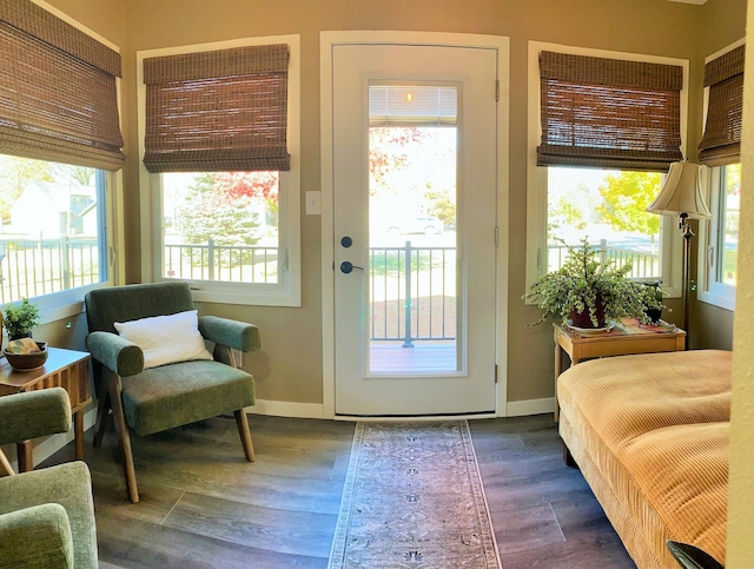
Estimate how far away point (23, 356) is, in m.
1.920
